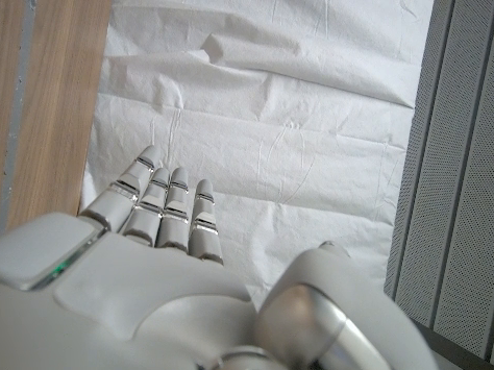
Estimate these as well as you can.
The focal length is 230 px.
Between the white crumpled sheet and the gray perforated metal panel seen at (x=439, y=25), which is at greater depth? The gray perforated metal panel.
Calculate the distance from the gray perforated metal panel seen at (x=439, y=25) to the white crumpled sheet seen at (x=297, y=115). 54.5 inches.
